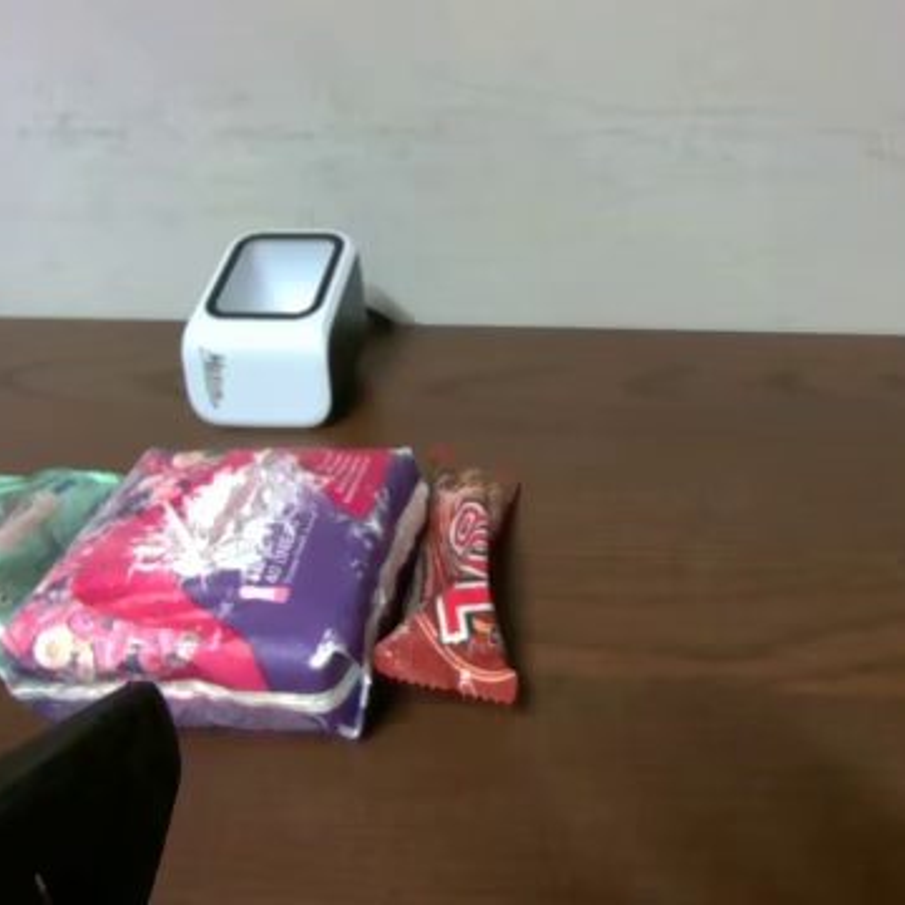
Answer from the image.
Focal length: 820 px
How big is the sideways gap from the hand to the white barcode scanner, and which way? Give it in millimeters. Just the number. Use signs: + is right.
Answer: -167
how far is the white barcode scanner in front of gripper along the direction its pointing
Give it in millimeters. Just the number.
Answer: 374
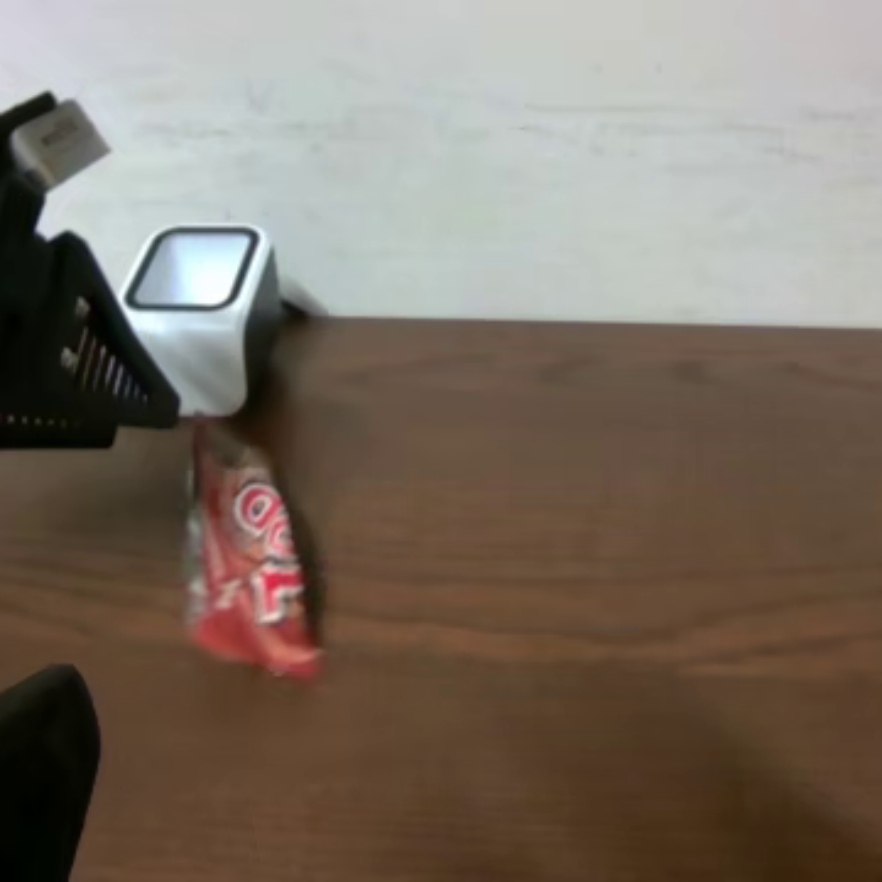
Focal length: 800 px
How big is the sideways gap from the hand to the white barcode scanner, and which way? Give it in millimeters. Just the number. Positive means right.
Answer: -167
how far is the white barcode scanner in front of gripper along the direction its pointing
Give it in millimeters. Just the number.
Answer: 394
